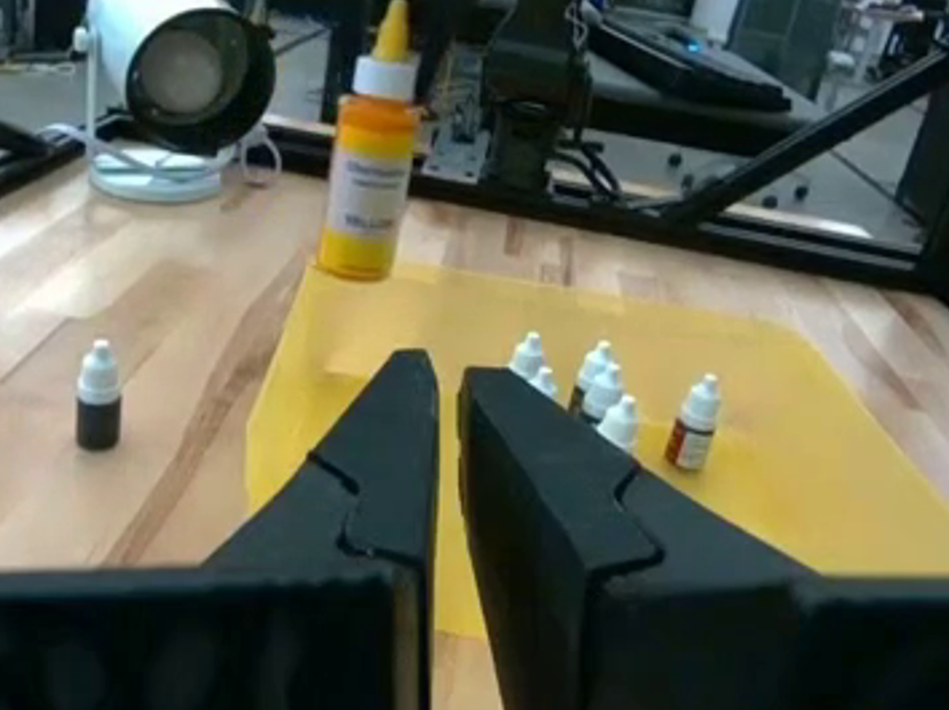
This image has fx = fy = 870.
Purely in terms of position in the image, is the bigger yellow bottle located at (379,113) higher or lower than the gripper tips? higher
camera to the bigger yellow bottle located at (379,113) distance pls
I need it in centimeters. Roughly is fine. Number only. 37
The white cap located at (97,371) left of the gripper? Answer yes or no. yes
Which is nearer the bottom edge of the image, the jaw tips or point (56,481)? point (56,481)
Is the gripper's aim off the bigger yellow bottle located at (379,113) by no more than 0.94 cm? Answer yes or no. no
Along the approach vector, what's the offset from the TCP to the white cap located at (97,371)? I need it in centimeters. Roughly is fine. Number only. 25
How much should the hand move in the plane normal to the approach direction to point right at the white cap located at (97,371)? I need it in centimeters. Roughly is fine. 14 to the left / 13 down
